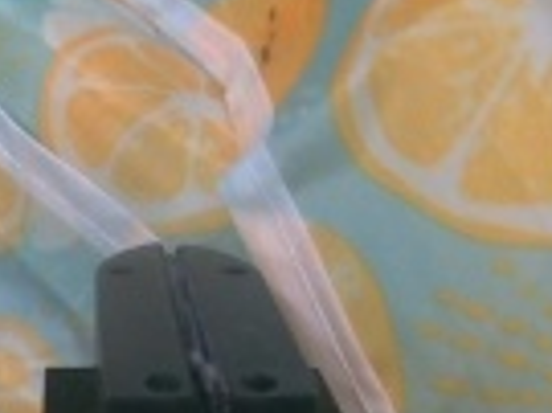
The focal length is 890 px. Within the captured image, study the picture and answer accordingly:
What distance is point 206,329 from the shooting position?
9.0cm

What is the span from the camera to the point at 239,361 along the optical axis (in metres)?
0.084

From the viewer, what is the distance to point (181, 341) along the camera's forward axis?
3.46 inches

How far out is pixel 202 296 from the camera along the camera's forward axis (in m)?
0.097
